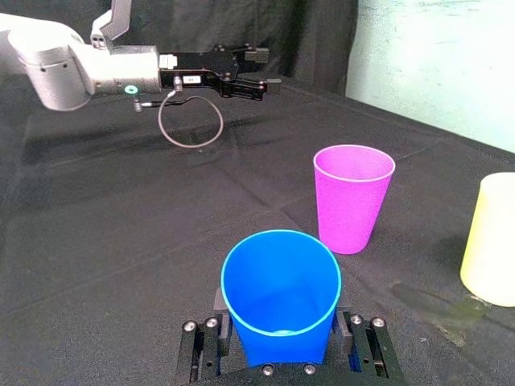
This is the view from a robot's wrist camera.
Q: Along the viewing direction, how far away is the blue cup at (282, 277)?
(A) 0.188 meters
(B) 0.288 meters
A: (A) 0.188 meters
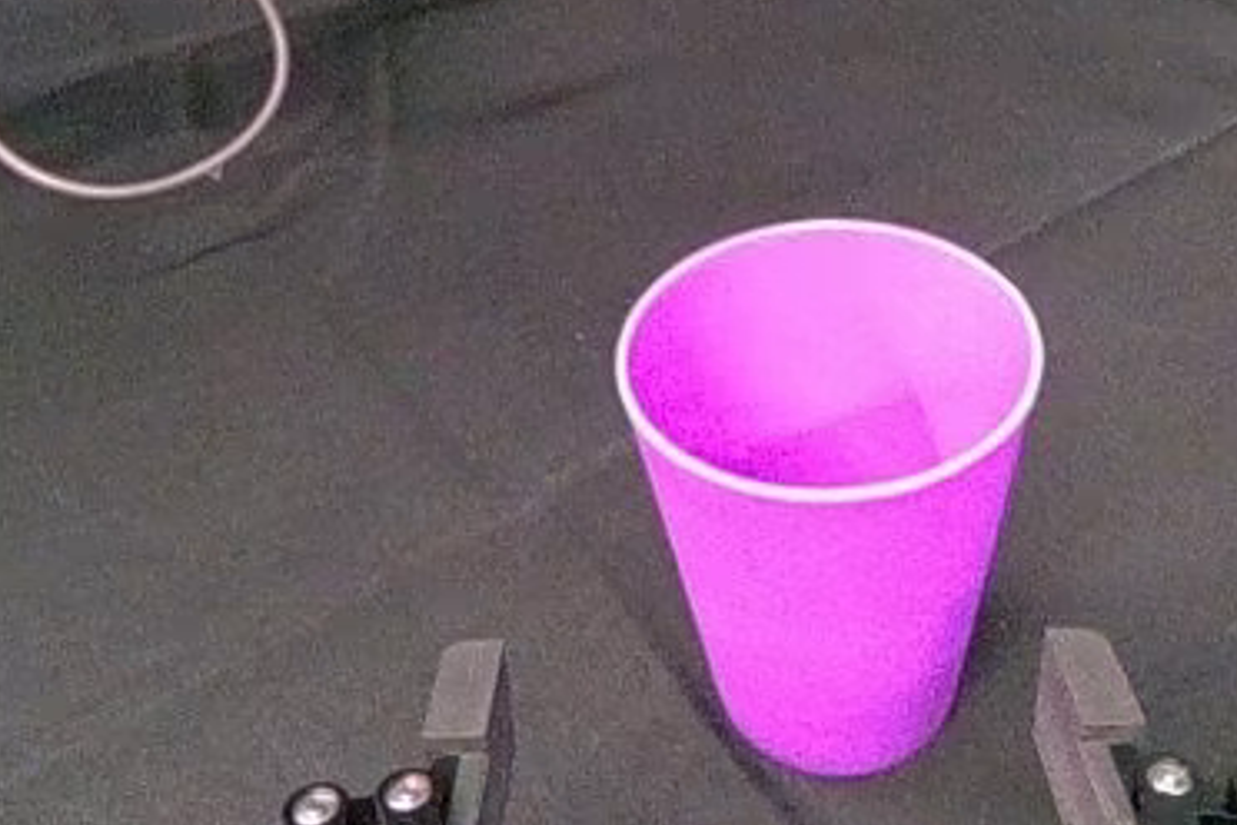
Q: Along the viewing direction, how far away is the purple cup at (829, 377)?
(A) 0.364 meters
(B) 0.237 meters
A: (B) 0.237 meters
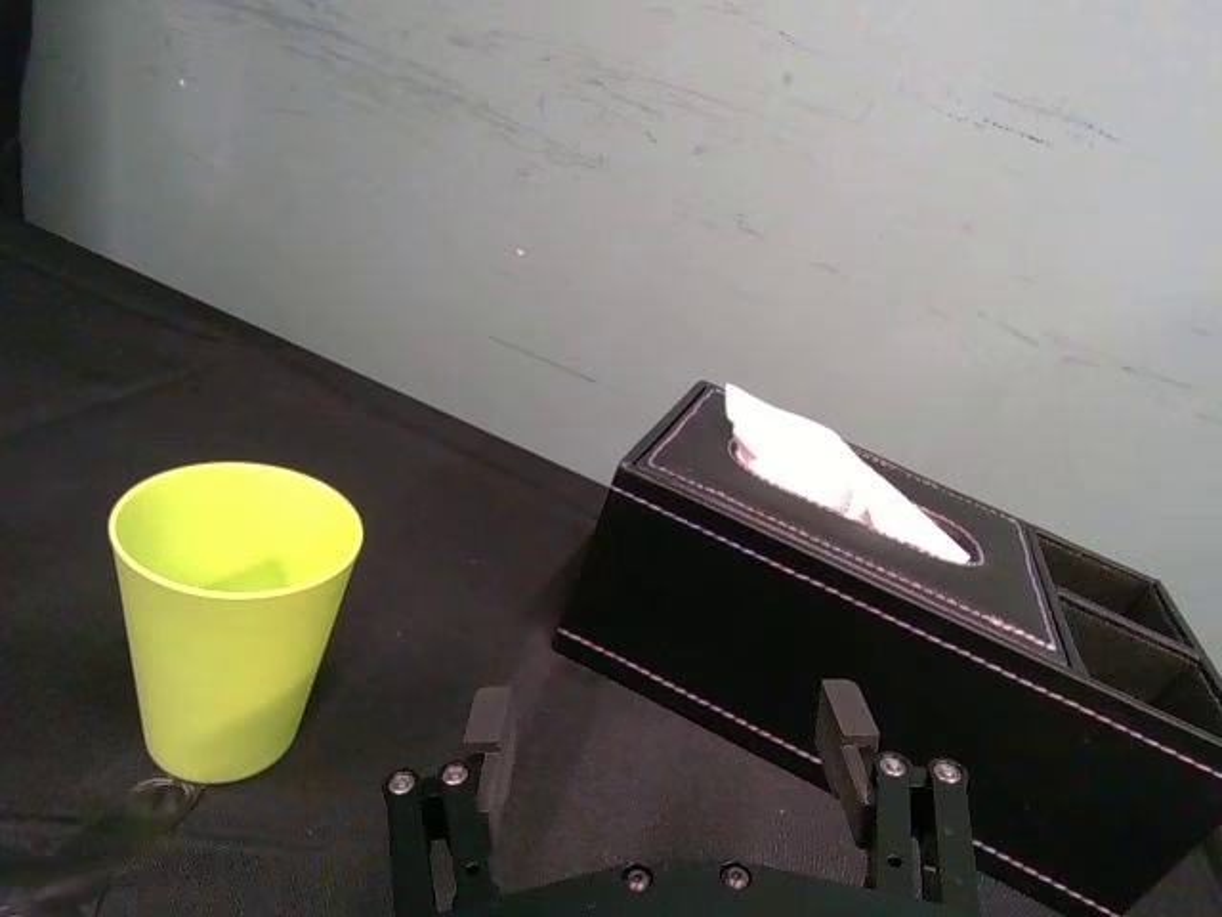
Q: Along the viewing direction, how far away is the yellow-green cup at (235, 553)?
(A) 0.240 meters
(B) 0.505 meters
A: (A) 0.240 meters
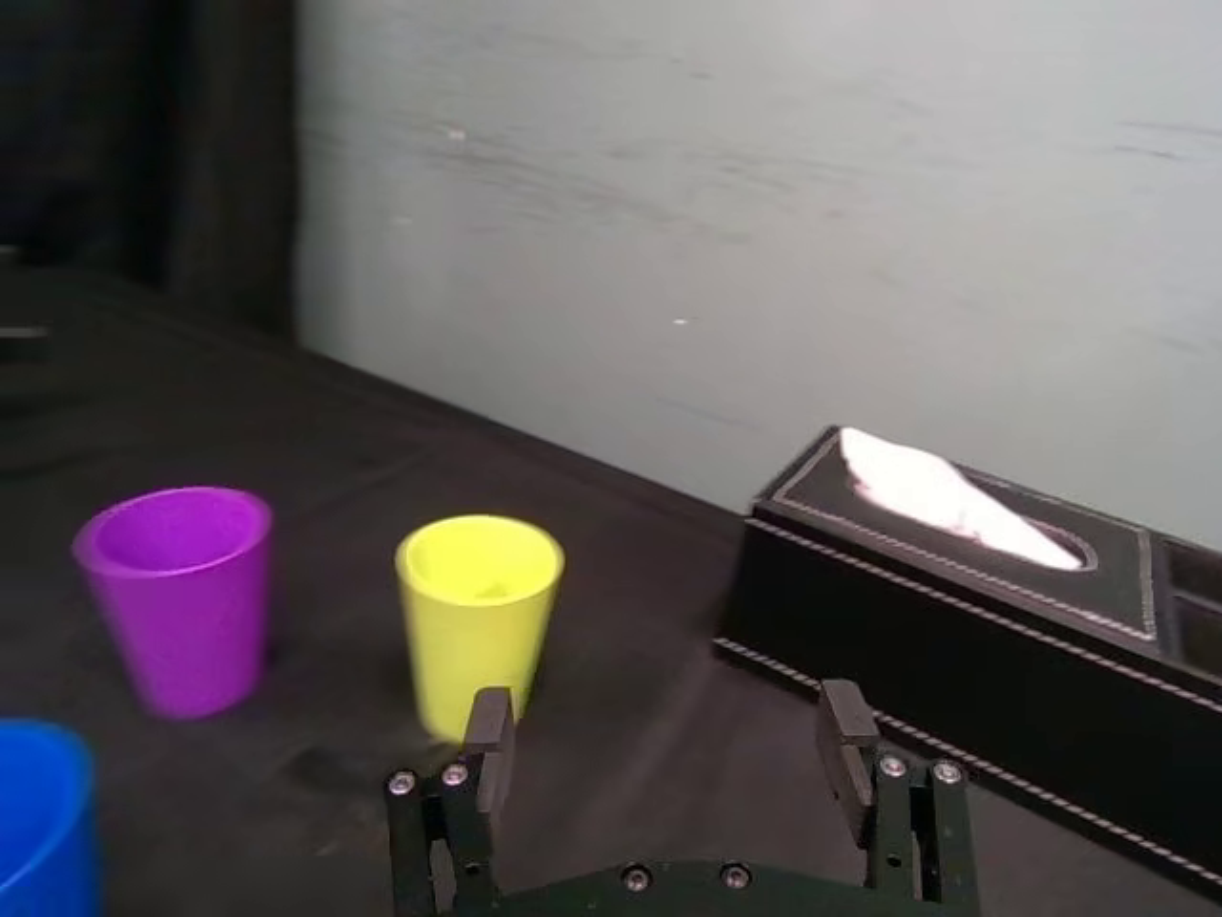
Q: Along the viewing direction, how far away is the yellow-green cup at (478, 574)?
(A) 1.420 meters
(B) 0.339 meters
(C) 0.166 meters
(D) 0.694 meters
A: (B) 0.339 meters
